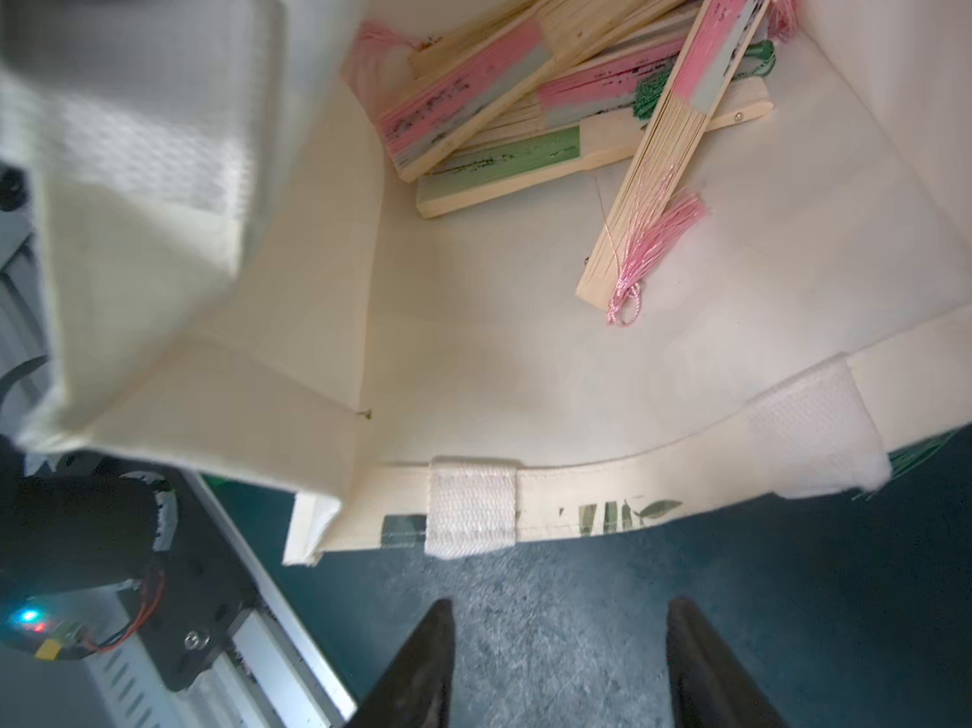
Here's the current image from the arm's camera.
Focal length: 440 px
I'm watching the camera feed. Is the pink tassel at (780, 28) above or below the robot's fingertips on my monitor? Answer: above
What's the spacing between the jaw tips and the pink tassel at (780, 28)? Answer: 29.2 centimeters
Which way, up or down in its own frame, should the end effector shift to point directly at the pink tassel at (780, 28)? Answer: up
